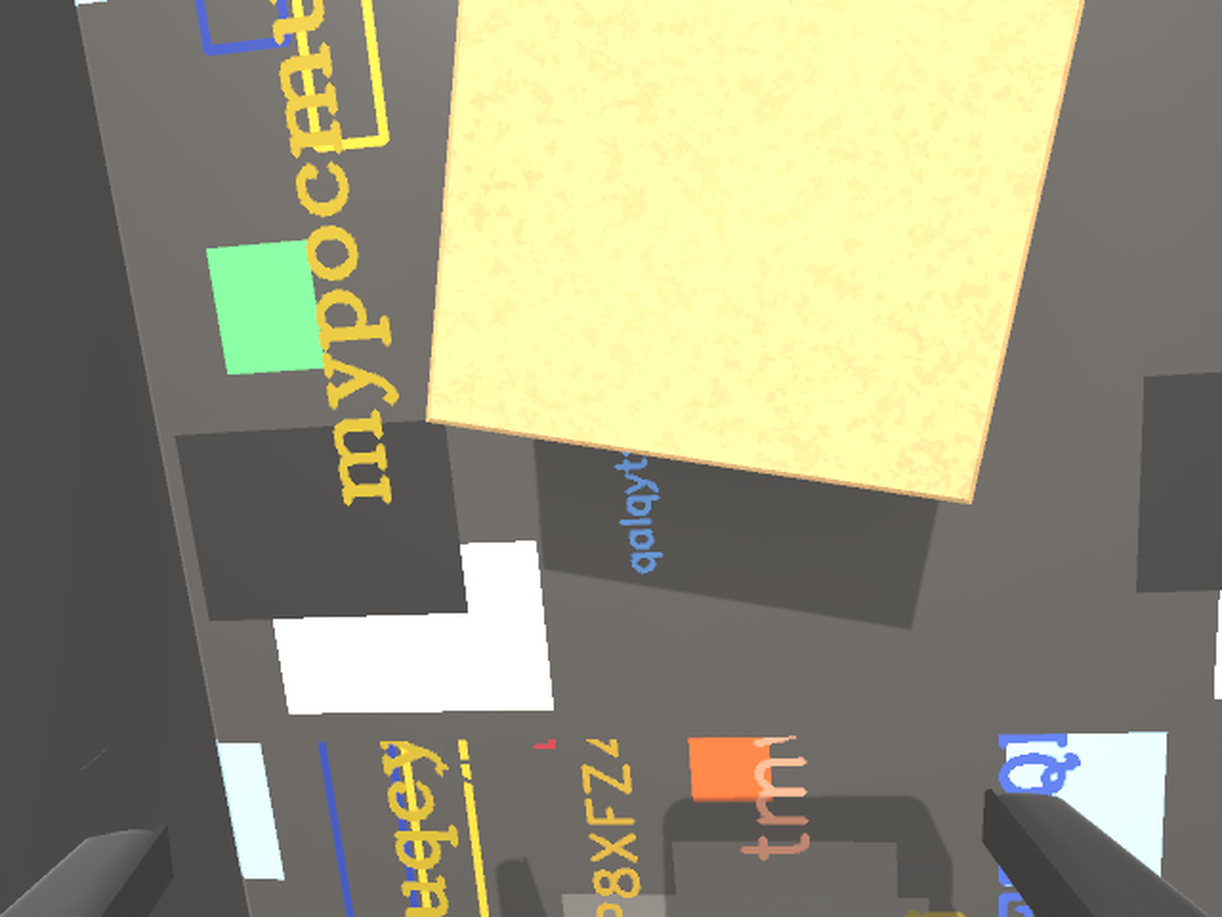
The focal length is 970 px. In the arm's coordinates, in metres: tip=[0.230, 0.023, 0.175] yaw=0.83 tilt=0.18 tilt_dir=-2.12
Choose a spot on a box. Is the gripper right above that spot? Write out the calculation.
Box: at (745, 228)
Where the gripper would land: (671, 494)
Offset right in the picture ≈ 0.013 m
Offset up in the picture ≈ 0.054 m
Picture right, in the arm's axes = (cos(yaw), sin(yaw)) = (cos(0.83), sin(0.83)) = (0.675, 0.738)
Picture up, in the arm's axes = (-sin(yaw), cos(yaw)) = (-0.738, 0.675)
Move = offset right × picture right + offset up × picture up = 0.013 × (0.675, 0.738) + 0.054 × (-0.738, 0.675) = (-0.031, 0.046) m
Target = tip + move = (0.230, 0.023) + (-0.031, 0.046) = (0.199, 0.069) m
Distance to move = √((-0.031)² + 0.046²) = 0.055 m
Lined up (within 0.02 m)? 0.055 ≥ 0.02, so no
